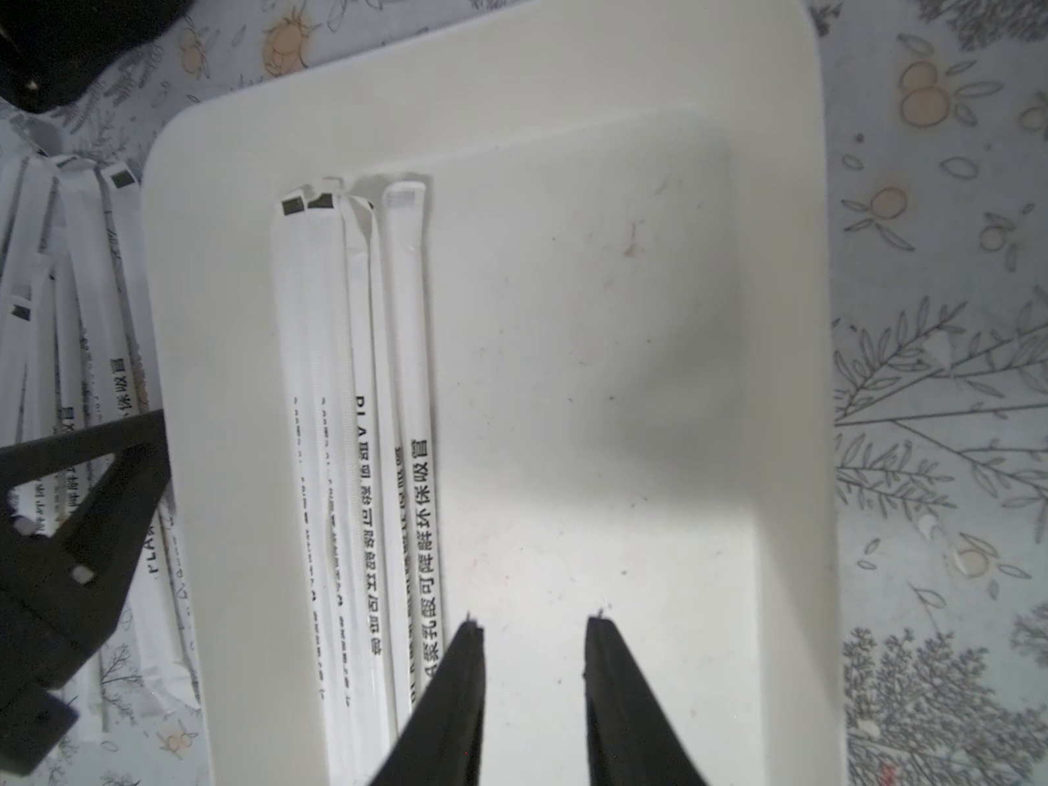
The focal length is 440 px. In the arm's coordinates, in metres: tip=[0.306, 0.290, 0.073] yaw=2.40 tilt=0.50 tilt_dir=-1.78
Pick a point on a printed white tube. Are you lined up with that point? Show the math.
Printed white tube: at (403, 194)
Spot straight below the gripper: (579, 551)
Offset right in the picture ≈ -0.060 m
Offset up in the picture ≈ 0.110 m
Picture right, in the arm's axes = (cos(yaw), sin(yaw)) = (cos(2.40), sin(2.40)) = (-0.737, 0.675)
Picture up, in the arm's axes = (-sin(yaw), cos(yaw)) = (-0.675, -0.737)
Move = offset right · picture right + offset up · picture up = -0.060 · (-0.737, 0.675) + 0.110 · (-0.675, -0.737) = (-0.030, -0.122) m
Target = tip + move = (0.306, 0.290) + (-0.030, -0.122) = (0.276, 0.168) m
Length of the move = √((-0.030)² + (-0.122)²) = 0.126 m
Lined up (within 0.02 m)? 0.126 ≥ 0.02, so no
